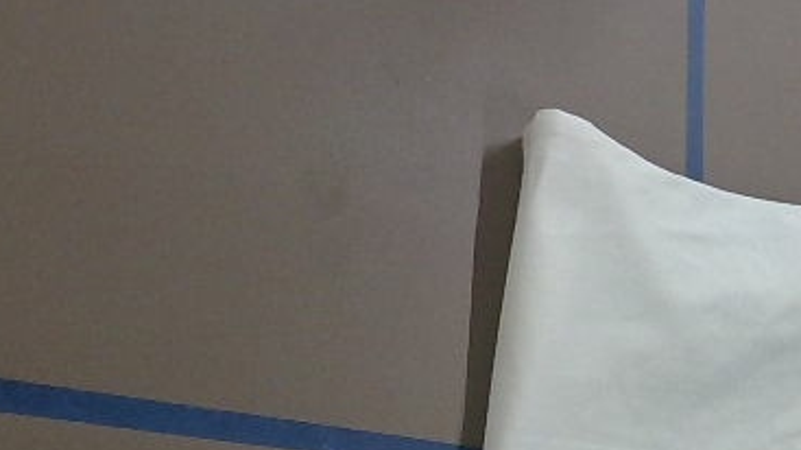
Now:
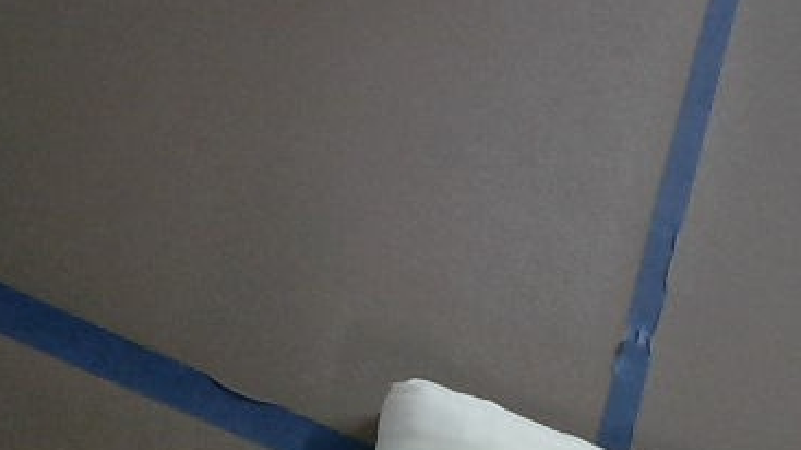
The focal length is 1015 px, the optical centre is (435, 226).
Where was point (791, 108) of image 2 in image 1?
[750, 175]
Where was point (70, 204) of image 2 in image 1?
[392, 384]
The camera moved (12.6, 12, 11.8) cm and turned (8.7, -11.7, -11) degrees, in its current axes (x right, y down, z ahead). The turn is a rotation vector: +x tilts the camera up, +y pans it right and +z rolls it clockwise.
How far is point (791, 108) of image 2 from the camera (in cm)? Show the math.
Match in image 1: (750, 175)
Lens distortion: small
Without the rotation = (750, 175) rotated by (-8.7, 11.7, 11) degrees = (988, 420)
Disparity in y = 420 − 108 = 312 px
Pixels from centre = 420 − 226 = 194 px
Depth = (focal length × move down − pixels from centre × move ahead) ÷ disparity = (1015 × 12 − 194 × 11.8) ÷ 312 = (12180 − 2289.2) ÷ 312 = 9890.8 ÷ 312 = 31.7 cm
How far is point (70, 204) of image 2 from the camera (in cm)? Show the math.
Match in image 1: (392, 384)
Lens distortion: small
Without the rotation = (392, 384) rotated by (-8.7, 11.7, 11) degrees = (556, 557)
Disparity in x = 556 − 70 = 486 px
Pixels from centre = 556 − 435 = 121 px
Depth = (focal length × move right − pixels from centre × move ahead) ÷ disparity = (1015 × 12.6 − 121 × 11.8) ÷ 486 = (12789 − 1427.8) ÷ 486 = 11361.2 ÷ 486 = 23.4 cm
